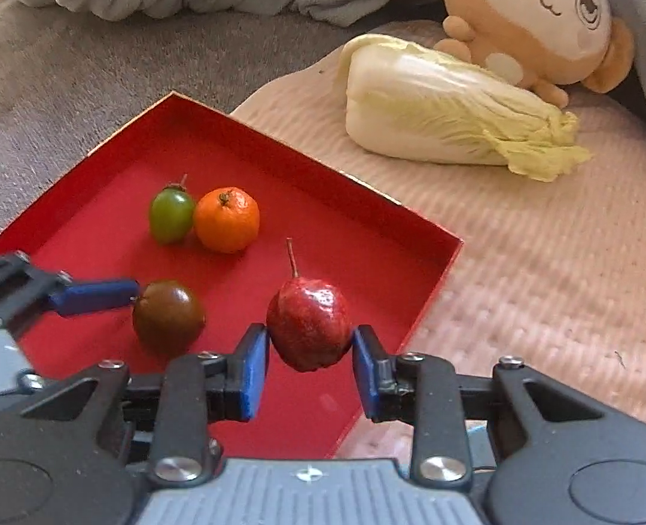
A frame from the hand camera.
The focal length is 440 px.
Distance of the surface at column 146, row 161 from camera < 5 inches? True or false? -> false
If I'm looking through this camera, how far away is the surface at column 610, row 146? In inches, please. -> It's about 13.3 inches away.
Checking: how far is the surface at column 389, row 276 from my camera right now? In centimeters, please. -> Close to 26.8 centimeters.
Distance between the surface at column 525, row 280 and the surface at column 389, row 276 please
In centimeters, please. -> Approximately 8.9 centimeters.
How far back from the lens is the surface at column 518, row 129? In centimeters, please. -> Roughly 28.8 centimeters from the viewpoint.
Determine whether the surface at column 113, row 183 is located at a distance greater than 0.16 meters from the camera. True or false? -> true
